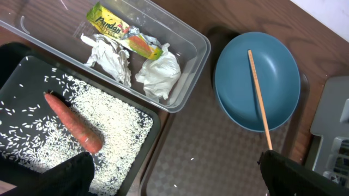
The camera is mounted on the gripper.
If we only count the gripper's forward direction, how far is the black tray located at column 22, row 76 from the fingertips?
(A) 13 centimeters
(B) 21 centimeters
(B)
Determine the left-right offset of the black tray located at column 22, row 76 from the fingertips.
(A) right: 26 centimeters
(B) left: 26 centimeters
(B)
